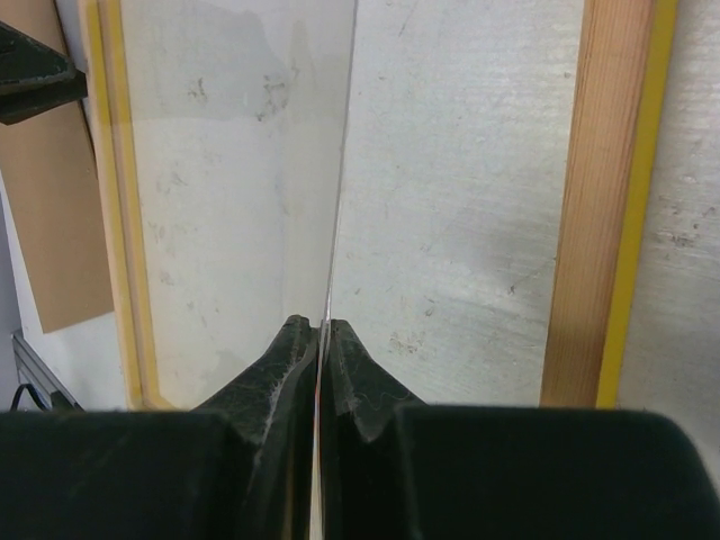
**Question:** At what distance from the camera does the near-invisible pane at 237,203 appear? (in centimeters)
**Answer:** Roughly 26.3 centimeters.

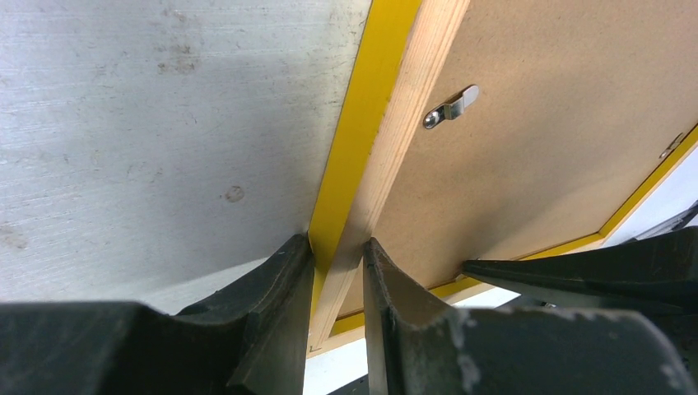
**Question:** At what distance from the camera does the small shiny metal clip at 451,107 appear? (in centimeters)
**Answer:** Roughly 12.9 centimeters.

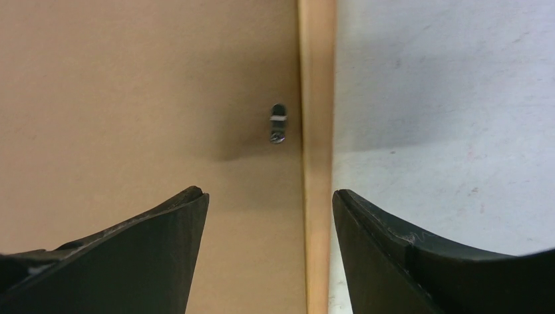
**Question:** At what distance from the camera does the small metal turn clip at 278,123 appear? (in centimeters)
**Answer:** Roughly 15.5 centimeters.

